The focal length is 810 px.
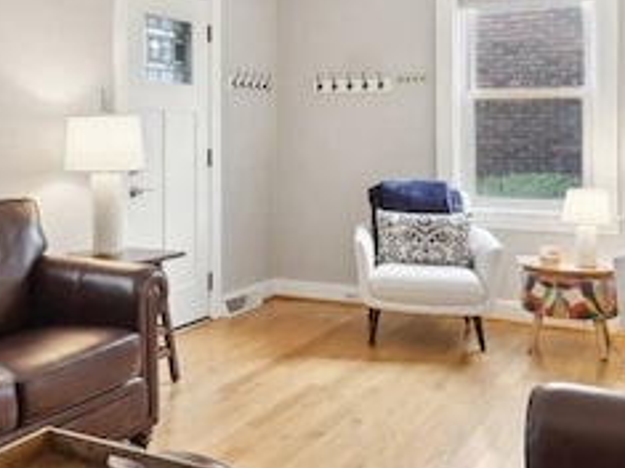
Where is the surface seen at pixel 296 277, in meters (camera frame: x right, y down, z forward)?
(-0.14, 0.29, 5.74)

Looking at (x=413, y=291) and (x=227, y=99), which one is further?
(x=227, y=99)

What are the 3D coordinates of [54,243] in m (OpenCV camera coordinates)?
(-1.24, 0.04, 3.78)

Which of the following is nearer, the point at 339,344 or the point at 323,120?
the point at 339,344

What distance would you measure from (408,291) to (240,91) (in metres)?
1.81

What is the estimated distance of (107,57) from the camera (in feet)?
13.2

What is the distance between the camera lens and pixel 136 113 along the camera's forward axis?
14.1 ft

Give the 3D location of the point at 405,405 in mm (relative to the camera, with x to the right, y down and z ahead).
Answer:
(370, 707, 3575)

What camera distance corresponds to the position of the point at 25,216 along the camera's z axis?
307 centimetres

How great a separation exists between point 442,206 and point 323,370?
1251 millimetres

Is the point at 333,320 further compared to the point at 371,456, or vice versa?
the point at 333,320

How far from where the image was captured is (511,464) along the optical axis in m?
3.02

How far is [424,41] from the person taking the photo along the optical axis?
17.0 feet

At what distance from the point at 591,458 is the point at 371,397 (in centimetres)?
213

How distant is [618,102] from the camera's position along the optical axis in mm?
4808

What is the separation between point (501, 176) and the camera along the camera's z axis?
5.18m

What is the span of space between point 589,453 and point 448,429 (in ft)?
5.87

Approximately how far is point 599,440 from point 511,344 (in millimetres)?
3119

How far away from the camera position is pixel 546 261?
14.5 feet

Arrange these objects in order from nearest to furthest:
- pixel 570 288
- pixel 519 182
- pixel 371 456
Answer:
pixel 371 456 → pixel 570 288 → pixel 519 182

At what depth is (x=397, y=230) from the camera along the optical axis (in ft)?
15.2

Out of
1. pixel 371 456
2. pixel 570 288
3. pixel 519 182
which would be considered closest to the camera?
pixel 371 456

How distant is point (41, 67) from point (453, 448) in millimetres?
2396
